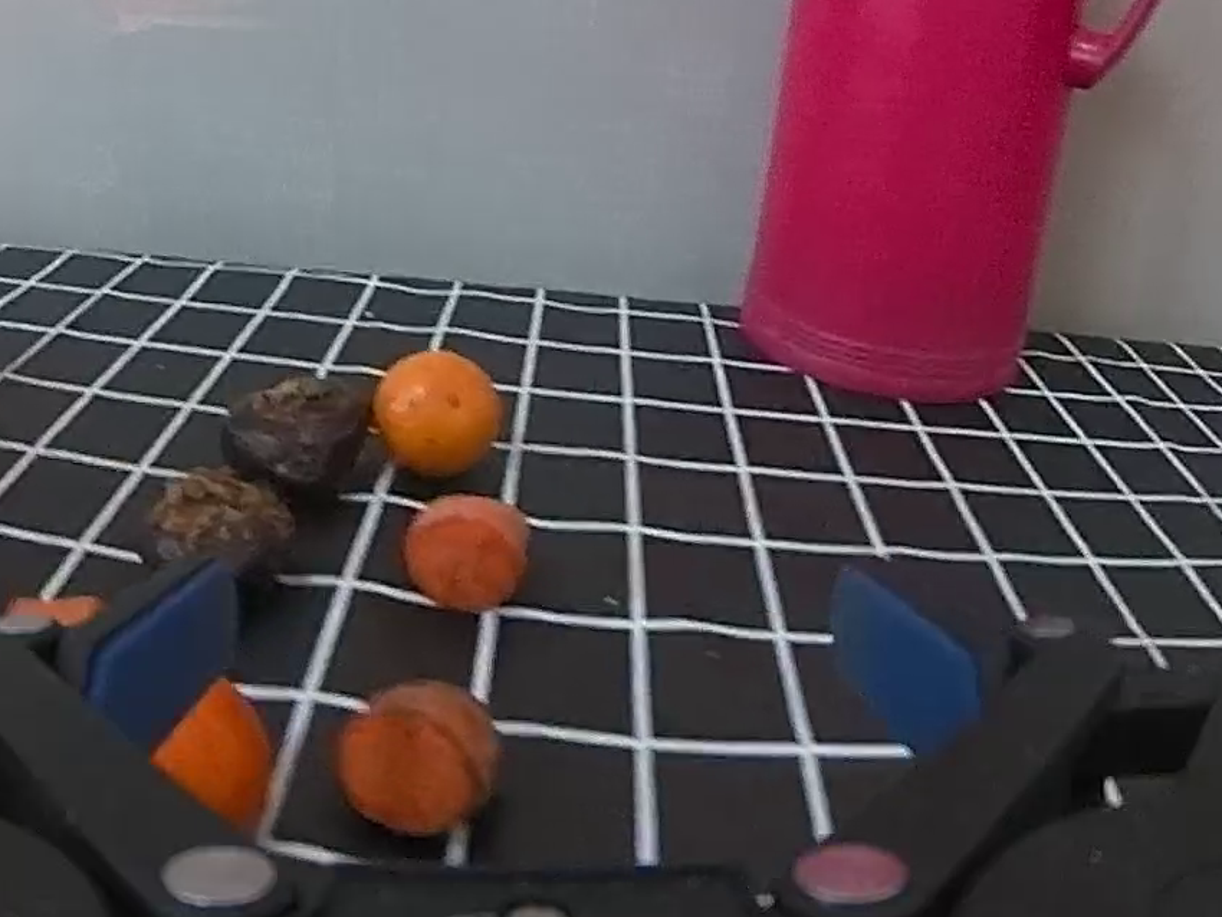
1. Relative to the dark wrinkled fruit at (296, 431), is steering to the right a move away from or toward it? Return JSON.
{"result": "away from"}
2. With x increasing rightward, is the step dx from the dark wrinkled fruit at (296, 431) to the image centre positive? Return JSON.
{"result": "yes"}
